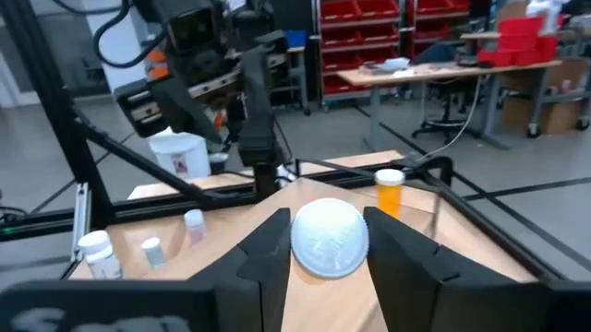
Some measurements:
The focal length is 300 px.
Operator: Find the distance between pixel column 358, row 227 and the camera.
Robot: ~9.8 centimeters
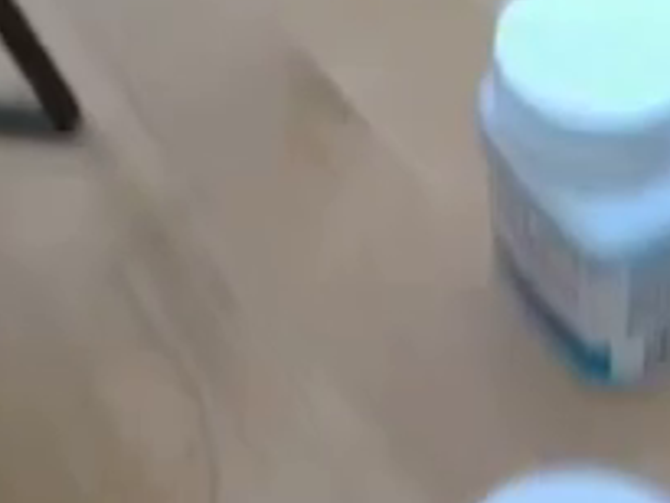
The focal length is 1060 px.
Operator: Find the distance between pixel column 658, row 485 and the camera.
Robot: ~21.5 centimeters
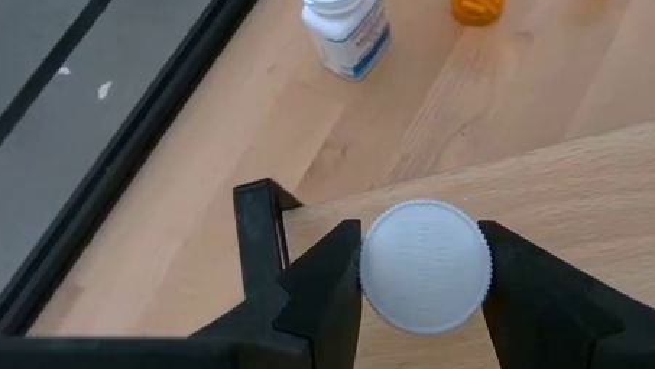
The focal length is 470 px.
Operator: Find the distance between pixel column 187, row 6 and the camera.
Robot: ~151.5 centimeters
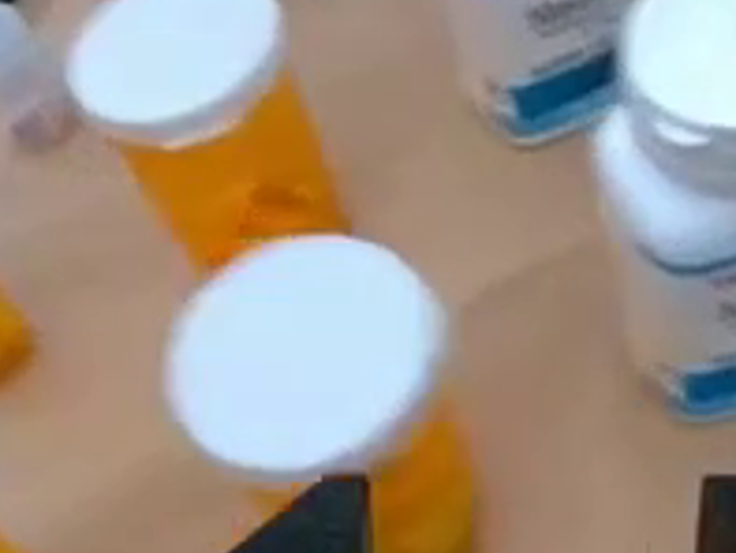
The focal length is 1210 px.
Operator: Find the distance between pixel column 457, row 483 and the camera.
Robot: ~22.1 centimeters
